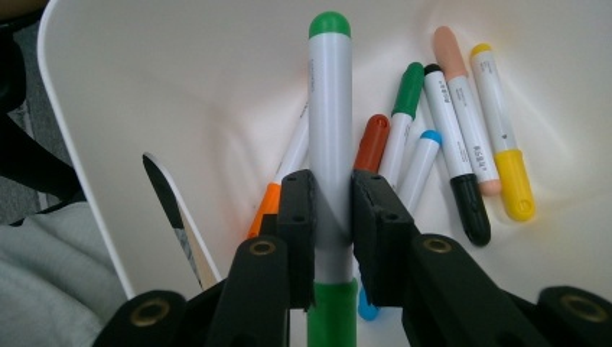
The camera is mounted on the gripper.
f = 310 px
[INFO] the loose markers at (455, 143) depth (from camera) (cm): 22
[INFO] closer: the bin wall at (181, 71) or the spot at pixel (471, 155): bin wall at (181, 71)
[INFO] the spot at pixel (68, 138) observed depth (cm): 9
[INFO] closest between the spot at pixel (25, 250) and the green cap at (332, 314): green cap at (332, 314)
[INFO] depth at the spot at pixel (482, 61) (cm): 24
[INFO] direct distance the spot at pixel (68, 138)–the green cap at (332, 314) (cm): 10
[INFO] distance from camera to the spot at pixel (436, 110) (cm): 23
